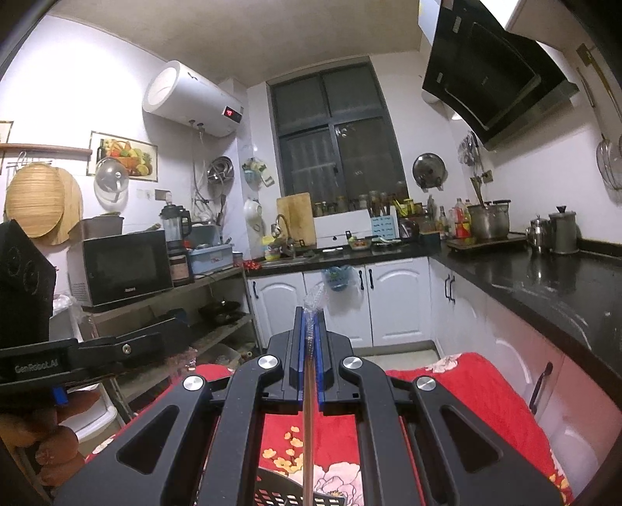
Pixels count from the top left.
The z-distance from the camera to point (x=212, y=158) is 1917 mm.
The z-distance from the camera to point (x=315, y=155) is 2222 mm.
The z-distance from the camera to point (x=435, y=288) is 1269 mm.
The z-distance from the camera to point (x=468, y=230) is 1351 mm.
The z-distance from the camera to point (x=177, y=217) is 1192 mm.
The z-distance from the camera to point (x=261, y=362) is 79 mm.
